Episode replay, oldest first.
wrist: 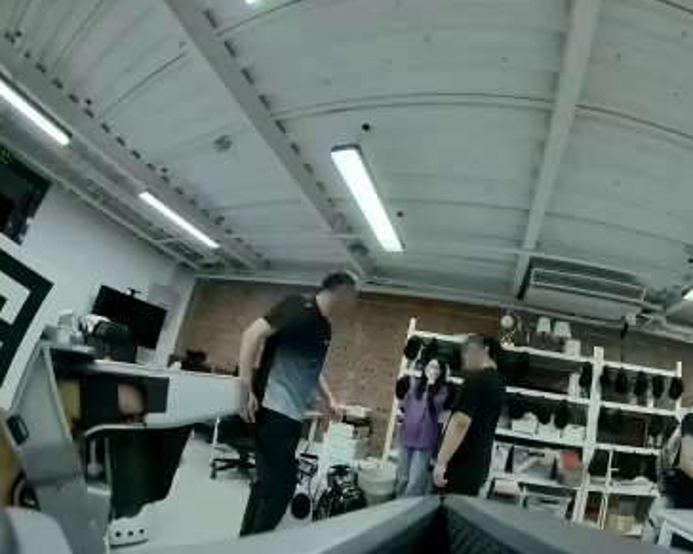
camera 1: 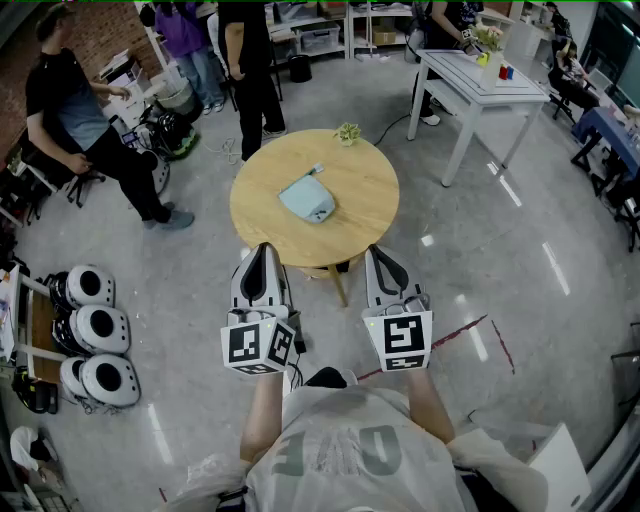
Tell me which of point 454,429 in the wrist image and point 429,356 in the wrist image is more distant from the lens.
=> point 429,356 in the wrist image
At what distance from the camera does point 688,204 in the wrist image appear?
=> 4.1 ft
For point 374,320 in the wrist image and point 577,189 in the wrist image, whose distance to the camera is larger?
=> point 374,320 in the wrist image
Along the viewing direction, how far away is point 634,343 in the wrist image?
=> 7.5 ft
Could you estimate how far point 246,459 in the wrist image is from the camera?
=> 9.0 ft
